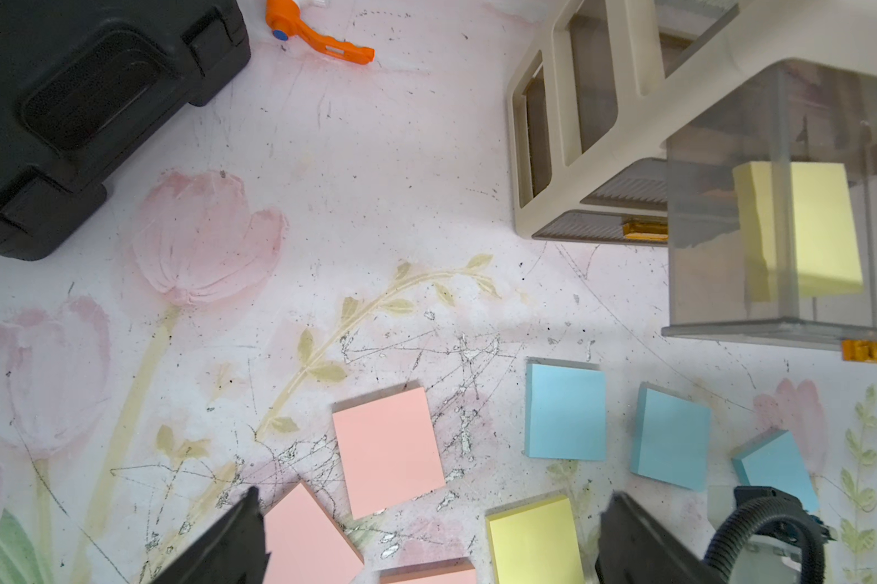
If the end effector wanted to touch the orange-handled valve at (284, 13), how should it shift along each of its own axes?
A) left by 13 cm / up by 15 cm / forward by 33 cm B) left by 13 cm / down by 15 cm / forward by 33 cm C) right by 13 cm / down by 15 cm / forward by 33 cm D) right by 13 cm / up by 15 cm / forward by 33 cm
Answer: A)
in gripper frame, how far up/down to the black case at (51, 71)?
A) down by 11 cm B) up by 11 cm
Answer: B)
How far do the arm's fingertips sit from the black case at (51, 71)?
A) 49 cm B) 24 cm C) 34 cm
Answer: C)
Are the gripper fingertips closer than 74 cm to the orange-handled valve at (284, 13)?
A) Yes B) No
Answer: A)
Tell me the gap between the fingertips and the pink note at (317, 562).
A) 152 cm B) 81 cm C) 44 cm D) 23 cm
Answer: D)
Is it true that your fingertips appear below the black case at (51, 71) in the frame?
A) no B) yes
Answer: B)
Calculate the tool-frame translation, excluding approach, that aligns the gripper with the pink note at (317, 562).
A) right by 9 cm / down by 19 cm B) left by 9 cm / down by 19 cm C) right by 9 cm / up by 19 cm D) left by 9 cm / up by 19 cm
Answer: B)
